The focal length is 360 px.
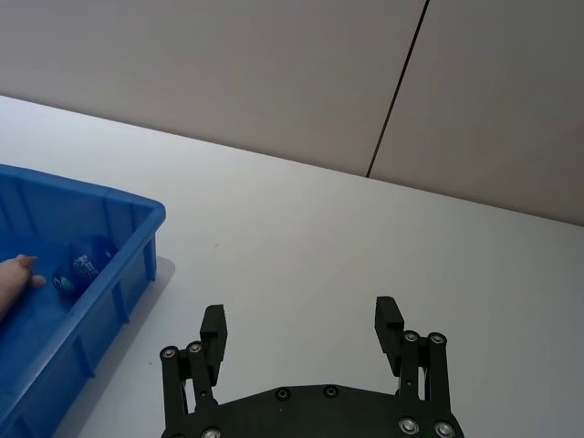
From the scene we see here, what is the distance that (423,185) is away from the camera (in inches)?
21.74

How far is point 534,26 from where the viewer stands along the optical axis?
41.2 centimetres

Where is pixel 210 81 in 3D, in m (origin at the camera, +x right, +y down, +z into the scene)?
(-0.112, -0.193, 0.500)

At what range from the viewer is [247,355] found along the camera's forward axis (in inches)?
11.29

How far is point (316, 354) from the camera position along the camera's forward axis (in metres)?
0.298

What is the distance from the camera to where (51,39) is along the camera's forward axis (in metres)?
0.493

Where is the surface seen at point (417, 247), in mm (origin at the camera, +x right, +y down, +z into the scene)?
(154, 34, 435)

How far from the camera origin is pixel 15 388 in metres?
0.169

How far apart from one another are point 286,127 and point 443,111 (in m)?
0.215

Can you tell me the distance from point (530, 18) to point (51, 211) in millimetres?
539

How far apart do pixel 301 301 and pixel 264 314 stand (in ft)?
0.129

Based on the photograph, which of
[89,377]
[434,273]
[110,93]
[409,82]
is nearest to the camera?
[89,377]

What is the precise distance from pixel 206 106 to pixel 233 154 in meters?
0.080

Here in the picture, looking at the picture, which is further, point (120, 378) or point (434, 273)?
point (434, 273)

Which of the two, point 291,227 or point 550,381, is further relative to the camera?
point 291,227

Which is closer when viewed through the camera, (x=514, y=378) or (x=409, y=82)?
(x=514, y=378)

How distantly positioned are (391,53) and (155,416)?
1.494 feet

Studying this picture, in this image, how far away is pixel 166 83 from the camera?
1.669ft

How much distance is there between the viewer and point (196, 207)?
1.372 feet

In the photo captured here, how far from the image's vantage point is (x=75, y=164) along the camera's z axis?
0.439m

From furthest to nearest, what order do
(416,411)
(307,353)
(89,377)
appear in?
1. (307,353)
2. (89,377)
3. (416,411)

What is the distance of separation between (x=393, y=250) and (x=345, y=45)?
263 mm

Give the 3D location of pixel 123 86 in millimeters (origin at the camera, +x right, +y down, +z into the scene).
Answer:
(-243, -194, 519)
